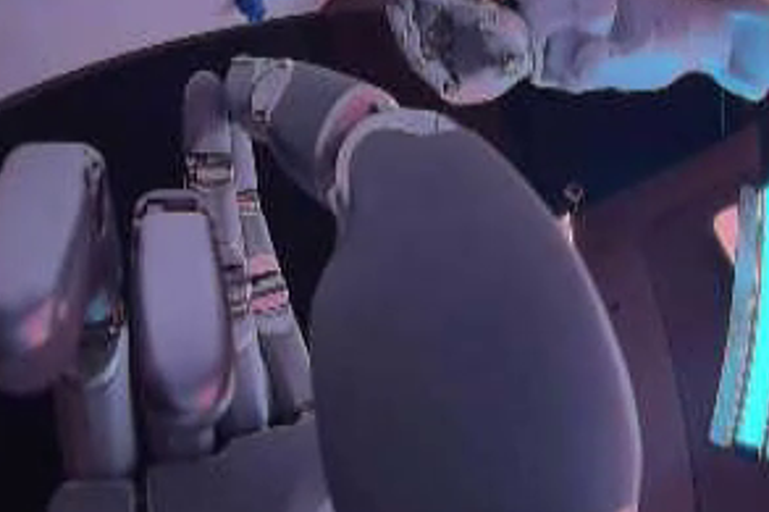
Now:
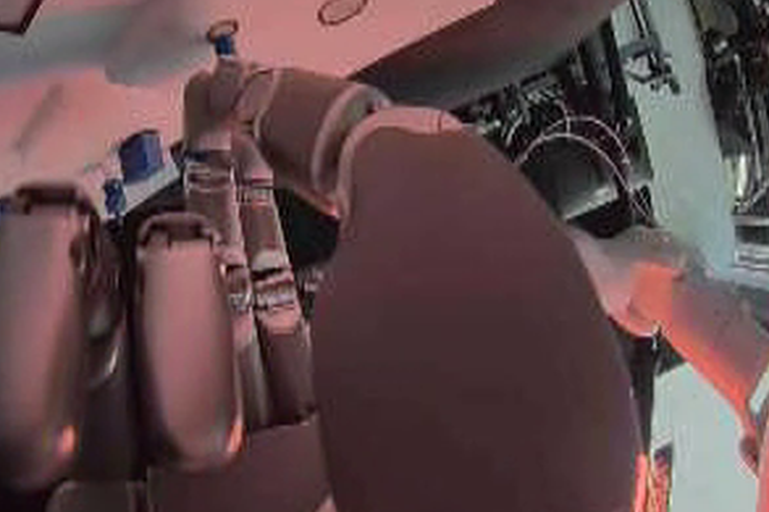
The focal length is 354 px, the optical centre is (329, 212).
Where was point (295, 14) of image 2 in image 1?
out of view
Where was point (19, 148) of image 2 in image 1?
out of view
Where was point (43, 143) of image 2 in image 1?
out of view
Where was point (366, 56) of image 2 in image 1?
out of view
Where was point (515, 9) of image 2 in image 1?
out of view
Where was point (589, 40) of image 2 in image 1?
out of view
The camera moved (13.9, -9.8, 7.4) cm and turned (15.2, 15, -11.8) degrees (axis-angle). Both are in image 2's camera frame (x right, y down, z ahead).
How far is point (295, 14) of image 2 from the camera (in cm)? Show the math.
Same point in image 1: out of view, so can't triangulate
Depth by eye ≈ 13.7 cm
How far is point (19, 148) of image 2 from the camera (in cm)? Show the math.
Same point in image 1: out of view, so can't triangulate
Depth by eye ≈ 12.9 cm
